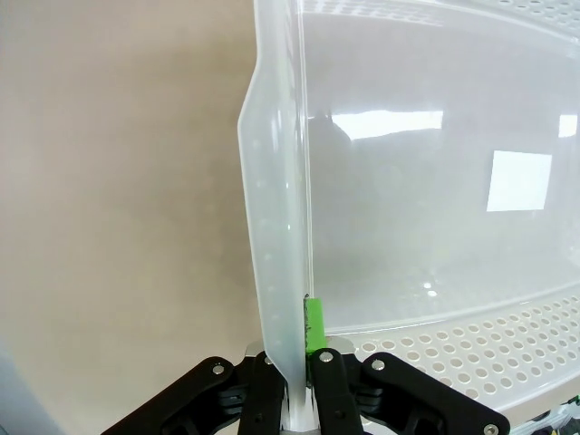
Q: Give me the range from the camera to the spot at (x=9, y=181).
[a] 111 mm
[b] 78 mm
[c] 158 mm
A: c
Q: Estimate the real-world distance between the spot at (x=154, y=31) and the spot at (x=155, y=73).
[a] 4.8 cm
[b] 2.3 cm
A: b
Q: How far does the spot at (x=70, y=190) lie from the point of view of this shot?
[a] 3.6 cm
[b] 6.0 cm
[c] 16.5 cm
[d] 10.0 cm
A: c
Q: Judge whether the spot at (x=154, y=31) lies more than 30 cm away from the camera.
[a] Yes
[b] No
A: b
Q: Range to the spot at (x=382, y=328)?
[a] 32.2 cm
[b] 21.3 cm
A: b
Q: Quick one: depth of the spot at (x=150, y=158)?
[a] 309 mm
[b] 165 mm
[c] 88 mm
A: b
